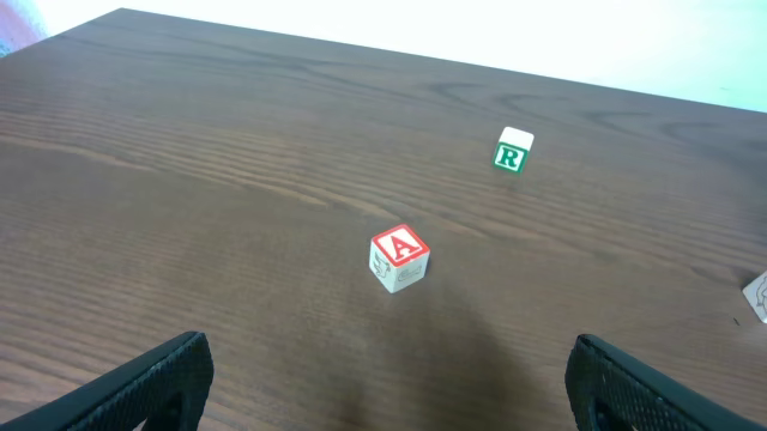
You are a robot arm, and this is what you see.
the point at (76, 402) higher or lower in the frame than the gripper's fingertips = lower
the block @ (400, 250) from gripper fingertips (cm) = 16.7
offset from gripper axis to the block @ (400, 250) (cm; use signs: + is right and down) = 1.0, 6.4
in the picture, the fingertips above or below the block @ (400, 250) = below
